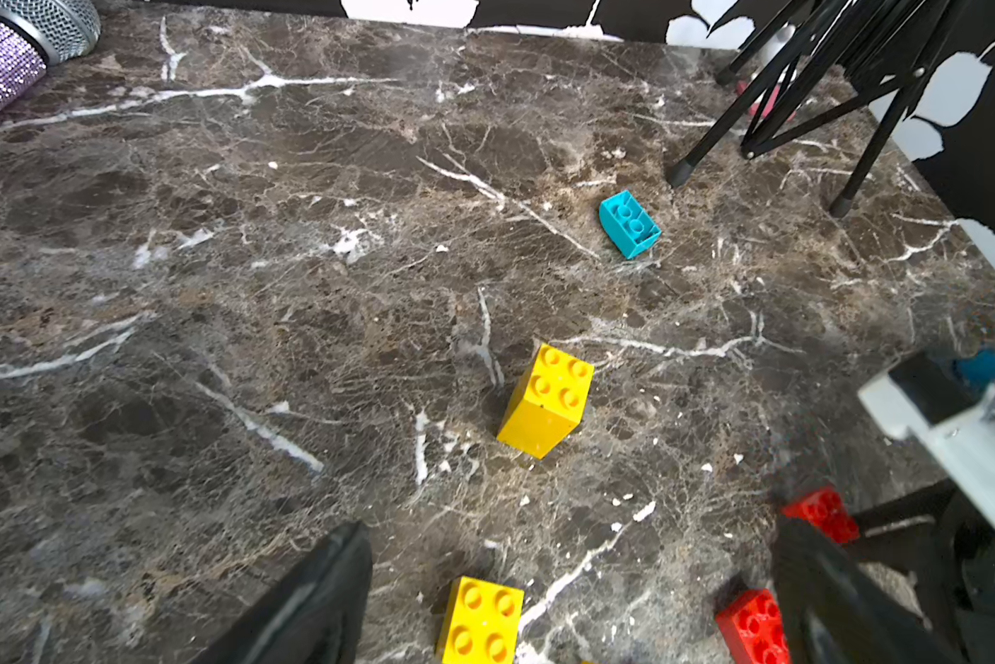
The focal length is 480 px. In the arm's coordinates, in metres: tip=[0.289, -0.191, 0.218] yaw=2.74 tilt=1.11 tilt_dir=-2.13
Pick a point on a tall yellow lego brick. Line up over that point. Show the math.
Tall yellow lego brick: at (479, 634)
Where the gripper would land: (460, 593)
Error right in the picture ≈ 0.010 m
Error up in the picture ≈ -0.014 m
Picture right, in the arm's axes = (cos(yaw), sin(yaw)) = (cos(2.74), sin(2.74)) = (-0.920, 0.391)
Picture up, in the arm's axes = (-sin(yaw), cos(yaw)) = (-0.391, -0.920)
Move = error right × picture right + error up × picture up = 0.010 × (-0.920, 0.391) + (-0.014) × (-0.391, -0.920) = (-0.004, 0.017) m
Target = tip + move = (0.289, -0.191) + (-0.004, 0.017) = (0.285, -0.174) m
Length of the move = √((-0.004)² + 0.017²) = 0.017 m
Already lined up (within 0.02 m)? 0.017 < 0.02, so yes
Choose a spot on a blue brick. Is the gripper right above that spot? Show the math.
Blue brick: at (626, 221)
Where the gripper would land: (460, 593)
Error right in the picture ≈ 0.110 m
Error up in the picture ≈ 0.251 m
Picture right, in the arm's axes = (cos(yaw), sin(yaw)) = (cos(2.74), sin(2.74)) = (-0.920, 0.391)
Picture up, in the arm's axes = (-sin(yaw), cos(yaw)) = (-0.391, -0.920)
Move = error right × picture right + error up × picture up = 0.110 × (-0.920, 0.391) + 0.251 × (-0.391, -0.920) = (-0.199, -0.188) m
Target = tip + move = (0.289, -0.191) + (-0.199, -0.188) = (0.090, -0.379) m
Length of the move = √((-0.199)² + (-0.188)²) = 0.274 m
Lined up (within 0.02 m)? 0.274 ≥ 0.02, so no
